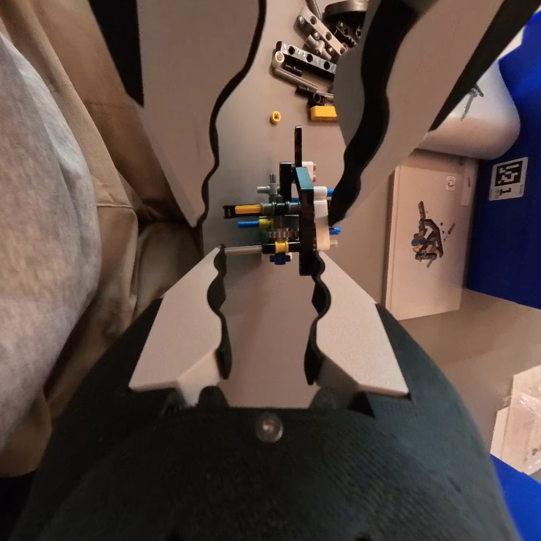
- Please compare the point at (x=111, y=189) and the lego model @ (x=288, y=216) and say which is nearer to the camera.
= lego model @ (x=288, y=216)
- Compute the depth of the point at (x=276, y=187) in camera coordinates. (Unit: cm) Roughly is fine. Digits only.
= 17
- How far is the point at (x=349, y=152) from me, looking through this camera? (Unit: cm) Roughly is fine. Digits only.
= 10
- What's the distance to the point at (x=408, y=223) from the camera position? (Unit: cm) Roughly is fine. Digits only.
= 25
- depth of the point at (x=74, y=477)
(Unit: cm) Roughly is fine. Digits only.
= 5
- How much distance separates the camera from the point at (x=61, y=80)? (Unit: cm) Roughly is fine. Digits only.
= 16
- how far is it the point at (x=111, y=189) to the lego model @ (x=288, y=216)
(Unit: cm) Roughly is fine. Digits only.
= 15
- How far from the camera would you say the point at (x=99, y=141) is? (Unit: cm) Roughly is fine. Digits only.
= 18
